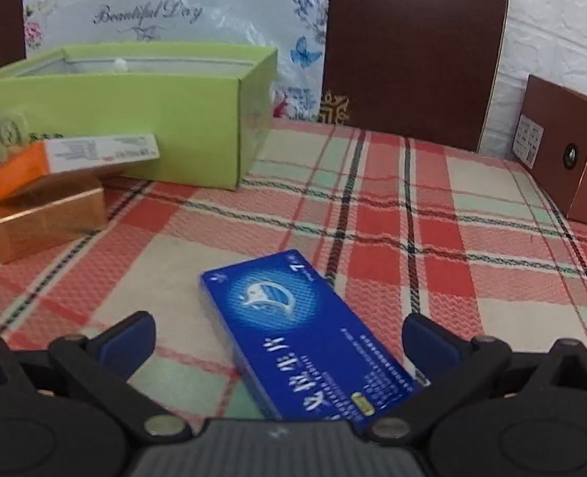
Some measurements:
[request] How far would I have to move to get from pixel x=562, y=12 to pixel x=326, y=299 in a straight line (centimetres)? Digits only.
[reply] 47.0
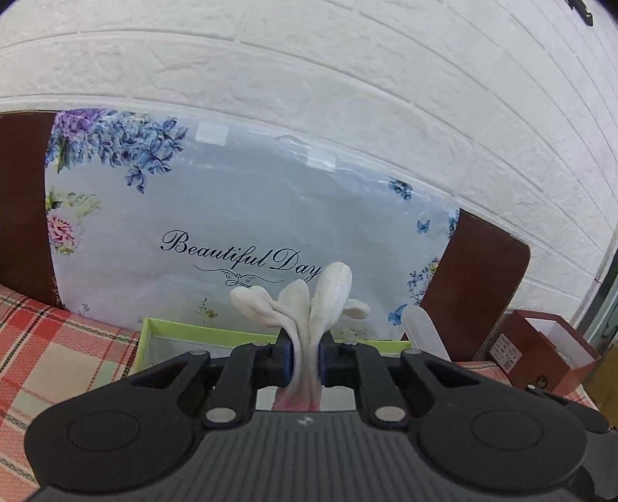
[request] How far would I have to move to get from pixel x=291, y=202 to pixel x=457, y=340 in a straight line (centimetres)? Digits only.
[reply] 35.1
